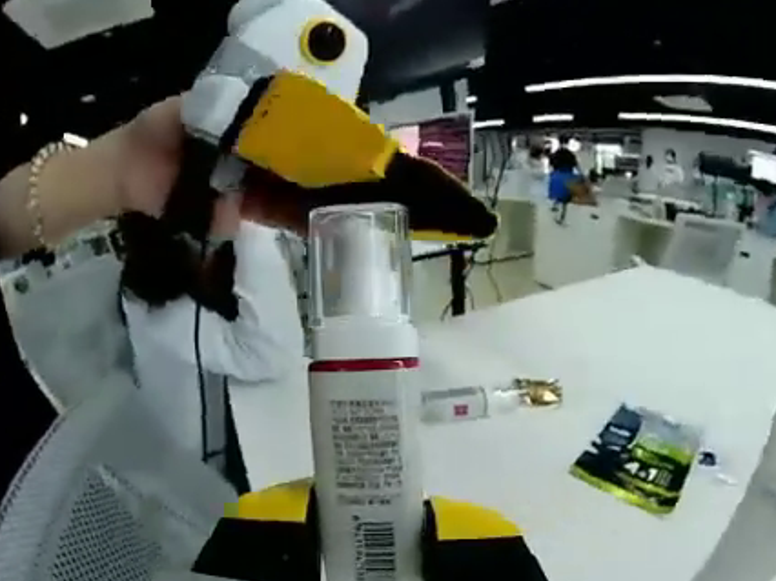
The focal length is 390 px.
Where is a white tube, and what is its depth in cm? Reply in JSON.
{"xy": [365, 388], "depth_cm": 8.7}
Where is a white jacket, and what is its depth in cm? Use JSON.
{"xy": [259, 345], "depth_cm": 51.9}
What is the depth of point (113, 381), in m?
0.225
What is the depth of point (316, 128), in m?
0.079
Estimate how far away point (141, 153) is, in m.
0.166
